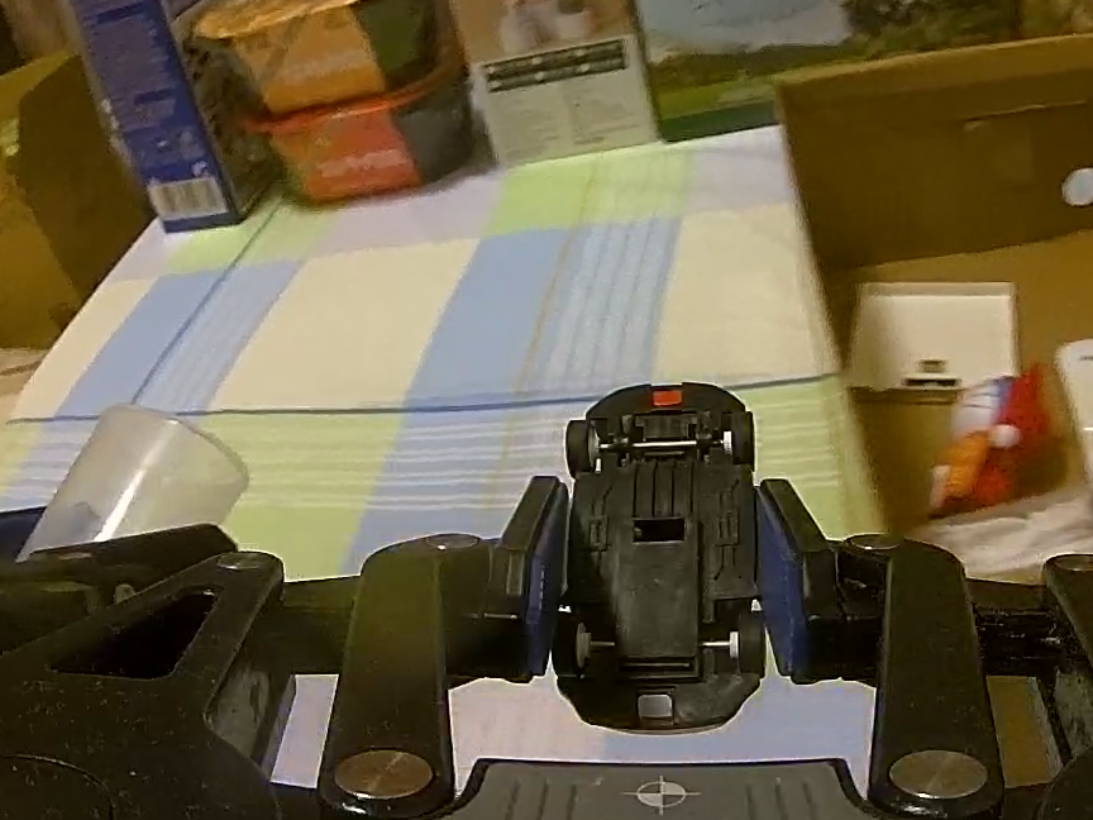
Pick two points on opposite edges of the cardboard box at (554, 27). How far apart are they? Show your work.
Physical span ≈ 13.0 cm
Edges: (461, 45), (631, 14)
Apparent span = sqrt((631 - 461)^2 + (45 - 14)^2) = 173 px
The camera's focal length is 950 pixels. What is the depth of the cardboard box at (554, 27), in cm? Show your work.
Depth = focal length * physical span / apparent span = 950 * 13.0 / 173 = 71.4 cm
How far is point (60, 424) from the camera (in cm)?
57.1
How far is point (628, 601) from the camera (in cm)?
12.4
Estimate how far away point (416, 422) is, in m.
0.52
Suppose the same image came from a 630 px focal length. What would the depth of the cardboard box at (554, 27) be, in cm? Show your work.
Depth = focal length * physical span / apparent span = 630 * 13.0 / 173 = 47.3 cm
